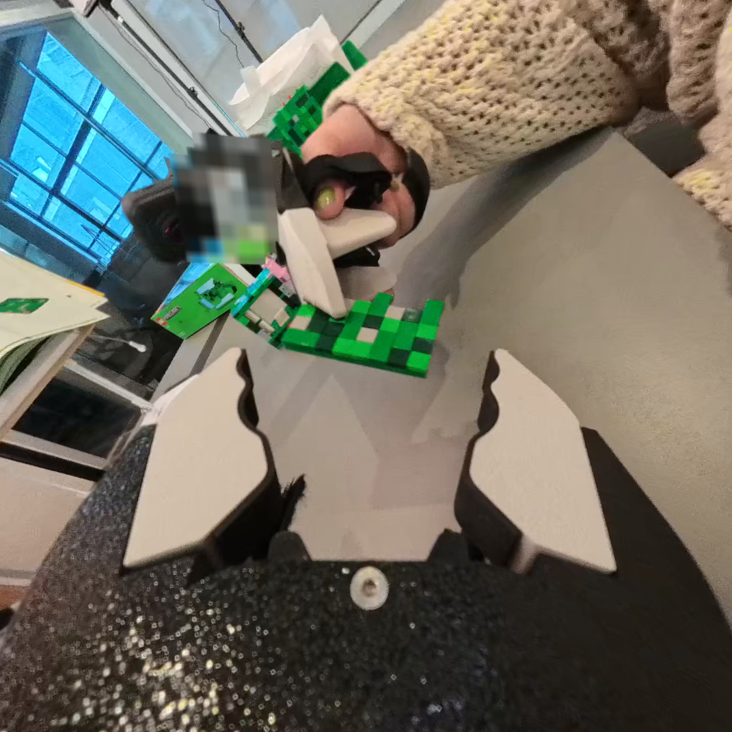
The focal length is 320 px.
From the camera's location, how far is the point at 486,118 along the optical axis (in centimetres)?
22.4

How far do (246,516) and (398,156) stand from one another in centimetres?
23.3

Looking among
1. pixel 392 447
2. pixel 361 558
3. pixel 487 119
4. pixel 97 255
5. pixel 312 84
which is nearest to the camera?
pixel 361 558

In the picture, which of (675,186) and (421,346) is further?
(675,186)

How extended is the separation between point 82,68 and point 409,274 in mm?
5329

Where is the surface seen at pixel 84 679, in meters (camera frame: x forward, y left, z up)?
(0.043, 0.039, -0.043)

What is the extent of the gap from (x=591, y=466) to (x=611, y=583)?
0.027 metres

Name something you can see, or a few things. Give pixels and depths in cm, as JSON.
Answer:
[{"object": "green box", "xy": [192, 304], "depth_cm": 60.6}, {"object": "grey table", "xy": [561, 316], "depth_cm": 17.8}, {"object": "white bag", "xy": [291, 71], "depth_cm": 53.9}, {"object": "open booklet", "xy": [20, 316], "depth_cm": 37.8}, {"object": "flat green checkered lego panel", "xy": [364, 333], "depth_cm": 14.1}]

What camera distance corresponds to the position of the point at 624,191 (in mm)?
198

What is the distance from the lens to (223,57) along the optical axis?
3.314 m

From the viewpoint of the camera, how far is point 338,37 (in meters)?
3.204

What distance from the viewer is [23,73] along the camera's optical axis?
3377 millimetres

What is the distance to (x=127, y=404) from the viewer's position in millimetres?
3475

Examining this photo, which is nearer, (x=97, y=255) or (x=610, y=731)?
(x=610, y=731)

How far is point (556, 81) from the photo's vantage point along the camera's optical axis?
0.217 metres

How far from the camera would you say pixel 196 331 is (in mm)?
679

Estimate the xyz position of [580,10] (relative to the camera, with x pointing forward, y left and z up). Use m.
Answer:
(0.198, -0.132, 0.219)

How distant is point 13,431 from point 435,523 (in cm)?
411.4
